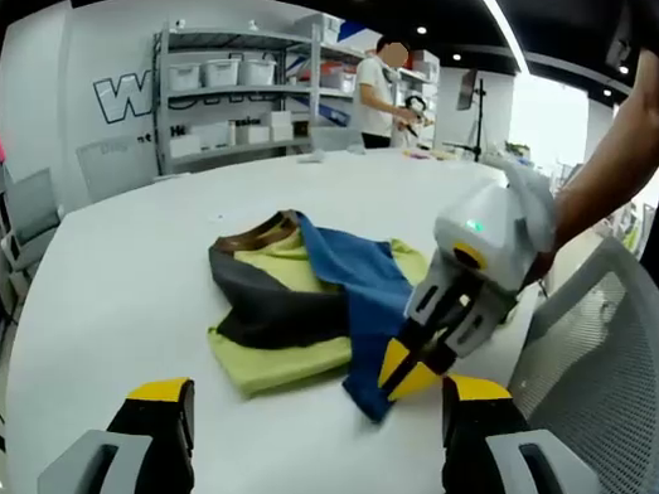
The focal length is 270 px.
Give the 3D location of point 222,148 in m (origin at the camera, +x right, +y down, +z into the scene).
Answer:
(-1.031, -0.974, 2.329)

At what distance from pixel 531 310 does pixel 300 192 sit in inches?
25.02

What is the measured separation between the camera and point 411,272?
0.385 m

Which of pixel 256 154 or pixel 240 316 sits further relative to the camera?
pixel 256 154

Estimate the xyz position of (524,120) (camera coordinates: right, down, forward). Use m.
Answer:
(4.021, -2.657, 3.935)

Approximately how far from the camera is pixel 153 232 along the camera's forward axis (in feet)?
1.634

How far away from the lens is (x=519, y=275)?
13.5cm

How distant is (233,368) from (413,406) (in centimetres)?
16.9

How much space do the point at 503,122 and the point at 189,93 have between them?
18.277ft

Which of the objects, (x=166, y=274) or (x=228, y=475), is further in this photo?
(x=166, y=274)

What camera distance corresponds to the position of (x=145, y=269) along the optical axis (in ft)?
1.216

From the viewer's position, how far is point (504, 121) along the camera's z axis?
13.917ft

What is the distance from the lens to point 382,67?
1736mm

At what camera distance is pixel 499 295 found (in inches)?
6.63

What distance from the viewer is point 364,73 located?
1.714 metres

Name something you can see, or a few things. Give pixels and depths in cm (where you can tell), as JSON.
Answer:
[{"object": "garment", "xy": [304, 305], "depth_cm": 25.6}, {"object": "mesh chair", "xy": [600, 337]}]

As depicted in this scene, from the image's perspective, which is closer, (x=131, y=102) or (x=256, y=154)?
(x=131, y=102)

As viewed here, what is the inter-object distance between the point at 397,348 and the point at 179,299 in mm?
280
